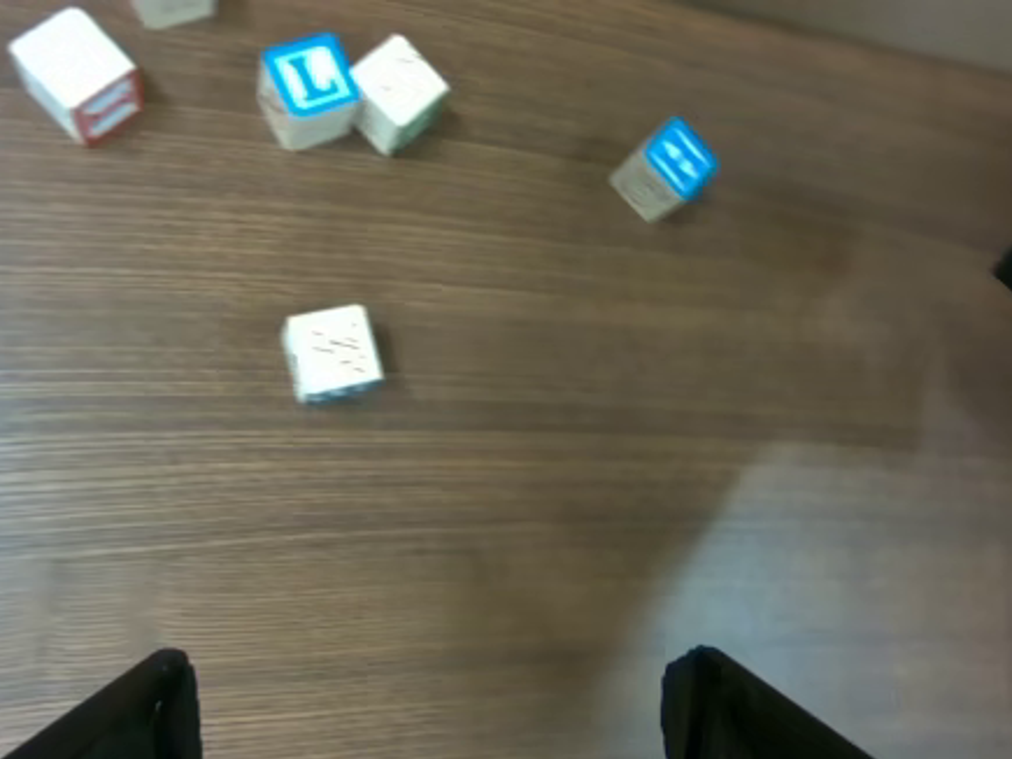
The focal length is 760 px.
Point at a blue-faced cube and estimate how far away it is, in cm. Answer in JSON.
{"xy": [666, 171], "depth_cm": 34.6}
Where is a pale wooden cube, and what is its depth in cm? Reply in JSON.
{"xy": [77, 71], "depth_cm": 27.5}
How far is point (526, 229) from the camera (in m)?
0.35
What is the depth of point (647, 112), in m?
0.38
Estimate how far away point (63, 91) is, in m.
0.27
